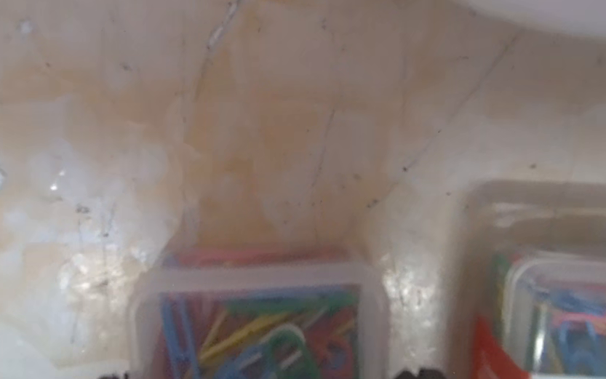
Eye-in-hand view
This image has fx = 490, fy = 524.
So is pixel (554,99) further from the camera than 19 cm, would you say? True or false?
false
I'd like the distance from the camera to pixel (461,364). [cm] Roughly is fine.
13 cm
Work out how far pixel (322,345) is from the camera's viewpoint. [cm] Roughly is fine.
10 cm
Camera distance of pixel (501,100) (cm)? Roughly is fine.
11 cm
